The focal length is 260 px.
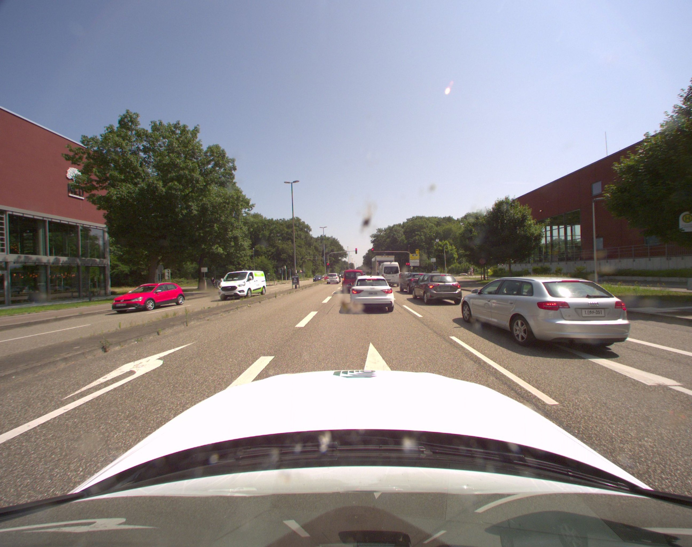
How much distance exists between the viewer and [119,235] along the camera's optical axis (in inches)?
842

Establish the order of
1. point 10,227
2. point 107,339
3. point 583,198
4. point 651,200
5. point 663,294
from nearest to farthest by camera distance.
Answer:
1. point 107,339
2. point 651,200
3. point 663,294
4. point 10,227
5. point 583,198

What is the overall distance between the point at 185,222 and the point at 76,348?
20754mm

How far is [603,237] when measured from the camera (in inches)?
1059

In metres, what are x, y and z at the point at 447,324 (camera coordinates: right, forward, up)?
(2.80, 7.48, -1.49)

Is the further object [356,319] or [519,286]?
[356,319]

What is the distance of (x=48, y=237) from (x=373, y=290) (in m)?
28.5

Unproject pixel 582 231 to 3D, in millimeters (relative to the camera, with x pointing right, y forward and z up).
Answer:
(26079, 29208, 4452)

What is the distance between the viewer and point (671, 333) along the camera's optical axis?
626 cm

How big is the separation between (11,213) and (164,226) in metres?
9.39

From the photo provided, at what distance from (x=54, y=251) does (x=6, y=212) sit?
7.99m

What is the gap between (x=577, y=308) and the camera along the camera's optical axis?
15.5 ft

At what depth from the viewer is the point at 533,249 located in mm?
23367

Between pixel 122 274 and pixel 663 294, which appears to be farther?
pixel 122 274

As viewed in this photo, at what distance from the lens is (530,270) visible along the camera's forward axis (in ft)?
105

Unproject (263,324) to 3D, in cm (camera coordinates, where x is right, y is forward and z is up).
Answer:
(-261, 772, -155)

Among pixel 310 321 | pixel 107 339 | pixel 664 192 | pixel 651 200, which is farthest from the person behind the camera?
pixel 651 200

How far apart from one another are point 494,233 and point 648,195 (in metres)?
14.2

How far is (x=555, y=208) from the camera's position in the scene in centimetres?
3309

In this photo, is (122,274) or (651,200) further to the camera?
(122,274)

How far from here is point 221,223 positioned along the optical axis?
92.3ft

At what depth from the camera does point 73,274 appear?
1078 inches

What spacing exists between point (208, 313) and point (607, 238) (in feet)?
118
